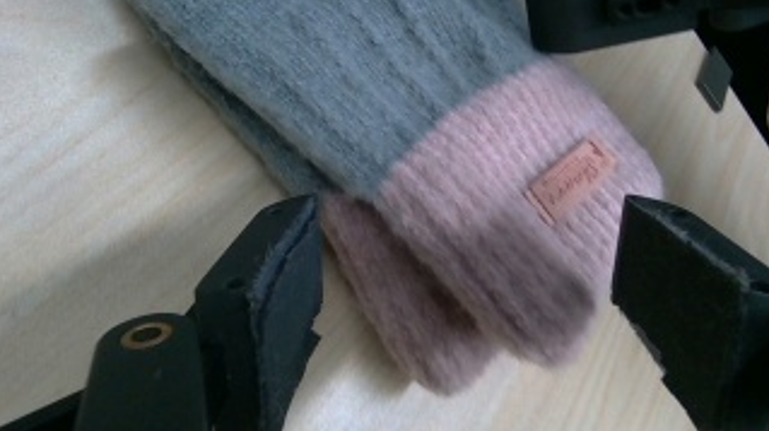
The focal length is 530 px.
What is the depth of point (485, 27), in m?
0.153
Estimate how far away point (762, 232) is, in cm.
27.2
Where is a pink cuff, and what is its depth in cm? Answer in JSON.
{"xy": [492, 237], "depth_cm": 11.9}
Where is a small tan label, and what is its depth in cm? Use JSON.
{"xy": [572, 179], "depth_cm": 13.3}
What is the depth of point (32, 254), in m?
0.091
